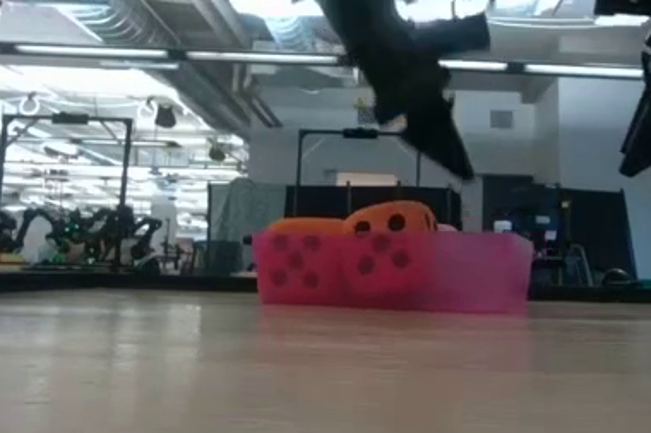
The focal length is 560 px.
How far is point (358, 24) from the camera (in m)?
0.454
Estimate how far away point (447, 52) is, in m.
0.460
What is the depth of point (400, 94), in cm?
40.3
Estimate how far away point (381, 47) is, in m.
0.457
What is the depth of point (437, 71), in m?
0.401
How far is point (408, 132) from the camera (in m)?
0.472
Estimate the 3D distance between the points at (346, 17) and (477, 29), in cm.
10.6
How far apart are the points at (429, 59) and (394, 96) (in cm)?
7.4
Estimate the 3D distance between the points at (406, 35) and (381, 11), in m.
0.028
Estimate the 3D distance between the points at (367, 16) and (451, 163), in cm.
14.1
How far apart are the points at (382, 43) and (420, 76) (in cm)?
7.5
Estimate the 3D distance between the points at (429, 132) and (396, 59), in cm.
6.7
